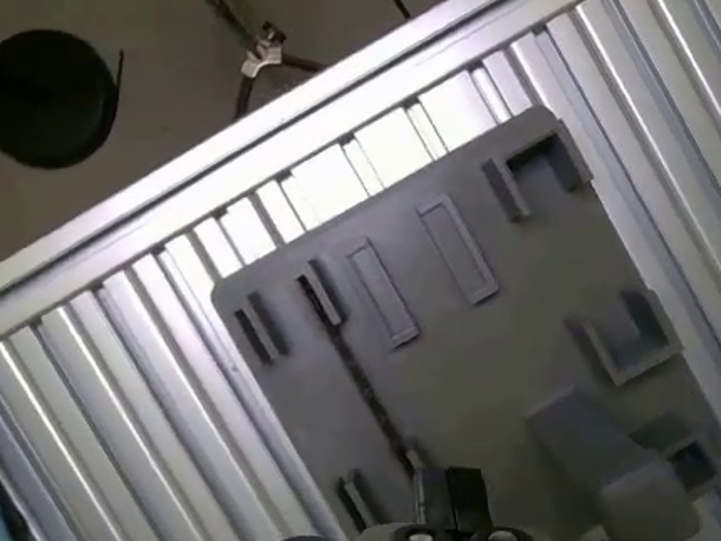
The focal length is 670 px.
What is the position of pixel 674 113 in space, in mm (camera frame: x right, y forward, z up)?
(170, 350, 85)

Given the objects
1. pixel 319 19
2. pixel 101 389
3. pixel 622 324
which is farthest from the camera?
pixel 319 19

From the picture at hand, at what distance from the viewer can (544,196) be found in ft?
1.139

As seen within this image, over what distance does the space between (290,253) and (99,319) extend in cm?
11.3

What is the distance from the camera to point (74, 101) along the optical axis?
1168 millimetres

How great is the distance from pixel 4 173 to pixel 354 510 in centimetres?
110.8

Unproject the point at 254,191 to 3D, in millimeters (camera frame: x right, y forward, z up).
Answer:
(-57, 365, 43)

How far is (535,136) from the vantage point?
310 millimetres

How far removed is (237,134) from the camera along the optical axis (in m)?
0.361

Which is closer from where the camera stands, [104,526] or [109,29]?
[104,526]

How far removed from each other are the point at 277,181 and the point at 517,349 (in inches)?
6.20

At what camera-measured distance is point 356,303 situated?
351 mm

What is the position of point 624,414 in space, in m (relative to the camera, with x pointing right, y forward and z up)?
(0.143, 0.348, -0.078)

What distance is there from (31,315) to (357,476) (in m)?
0.199

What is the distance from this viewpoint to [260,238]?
1.188ft

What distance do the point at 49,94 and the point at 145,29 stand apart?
0.199m

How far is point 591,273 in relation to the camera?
34.7cm

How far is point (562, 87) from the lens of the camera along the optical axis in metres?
0.352

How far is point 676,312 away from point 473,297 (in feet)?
0.372

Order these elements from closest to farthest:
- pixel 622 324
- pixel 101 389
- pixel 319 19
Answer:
pixel 622 324, pixel 101 389, pixel 319 19

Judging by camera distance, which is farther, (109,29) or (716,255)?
(109,29)

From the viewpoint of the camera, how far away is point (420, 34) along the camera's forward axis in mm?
355

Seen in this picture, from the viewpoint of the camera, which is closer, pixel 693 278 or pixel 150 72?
pixel 693 278
